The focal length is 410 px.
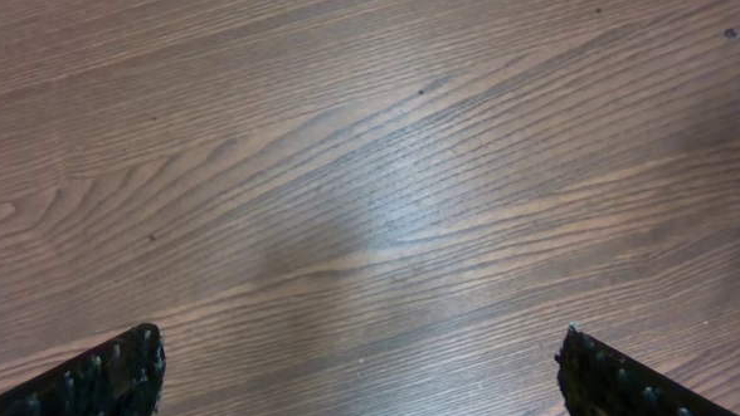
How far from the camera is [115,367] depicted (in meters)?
0.08

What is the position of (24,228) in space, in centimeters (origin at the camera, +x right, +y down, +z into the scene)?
(-28.1, 1.6, 32.9)

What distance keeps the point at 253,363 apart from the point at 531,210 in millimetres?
259

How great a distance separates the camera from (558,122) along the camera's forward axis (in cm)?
34.7

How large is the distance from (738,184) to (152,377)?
0.45 m

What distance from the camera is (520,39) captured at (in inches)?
13.82

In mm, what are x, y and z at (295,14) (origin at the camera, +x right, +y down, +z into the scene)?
(-64, -166, 347)

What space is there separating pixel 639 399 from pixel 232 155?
321mm

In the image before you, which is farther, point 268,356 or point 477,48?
point 477,48

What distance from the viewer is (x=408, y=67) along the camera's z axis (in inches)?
13.64

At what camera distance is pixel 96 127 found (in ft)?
1.10

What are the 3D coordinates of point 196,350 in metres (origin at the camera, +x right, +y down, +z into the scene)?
(-0.138, 0.114, 0.325)

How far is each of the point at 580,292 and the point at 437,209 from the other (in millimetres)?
137

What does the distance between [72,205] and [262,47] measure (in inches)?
8.02

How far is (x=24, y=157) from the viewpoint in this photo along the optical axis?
33.3 centimetres

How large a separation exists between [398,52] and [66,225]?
310 millimetres

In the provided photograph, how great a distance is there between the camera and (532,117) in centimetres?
34.6

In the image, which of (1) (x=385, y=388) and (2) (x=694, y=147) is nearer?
(1) (x=385, y=388)

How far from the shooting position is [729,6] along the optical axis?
358 mm

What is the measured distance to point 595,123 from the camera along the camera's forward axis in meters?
0.35

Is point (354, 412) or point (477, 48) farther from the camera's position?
point (477, 48)
